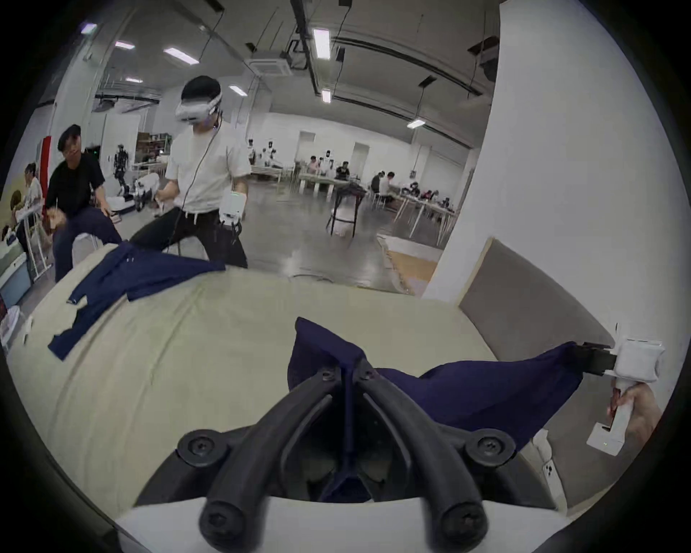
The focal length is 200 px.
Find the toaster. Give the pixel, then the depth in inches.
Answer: I don't see a toaster.
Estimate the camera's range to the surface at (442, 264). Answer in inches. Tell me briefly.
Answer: I'd estimate 51.4 in.
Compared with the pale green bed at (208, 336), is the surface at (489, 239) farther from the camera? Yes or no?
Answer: Yes.
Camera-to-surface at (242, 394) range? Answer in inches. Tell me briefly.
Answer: Around 14.5 in.
